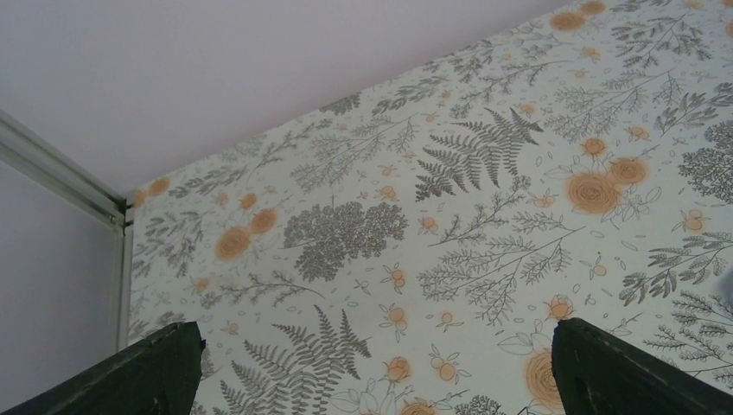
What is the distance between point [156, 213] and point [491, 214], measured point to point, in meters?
That's roughly 0.392 m.
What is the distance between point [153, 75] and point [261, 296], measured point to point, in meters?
That's roughly 0.266 m.
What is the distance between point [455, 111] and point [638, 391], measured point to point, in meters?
That's roughly 0.403 m.
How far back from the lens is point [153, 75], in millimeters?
Point [153, 75] sits about 403 mm away.
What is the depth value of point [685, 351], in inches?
Maybe 10.4 in.
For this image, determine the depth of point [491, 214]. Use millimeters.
I'd estimate 355 mm.
